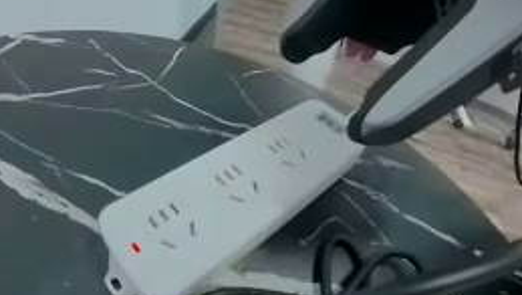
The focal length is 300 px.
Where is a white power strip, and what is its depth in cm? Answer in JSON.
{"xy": [194, 221], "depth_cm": 14.1}
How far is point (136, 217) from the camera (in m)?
0.137
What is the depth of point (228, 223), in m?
0.143
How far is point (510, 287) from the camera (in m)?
0.173
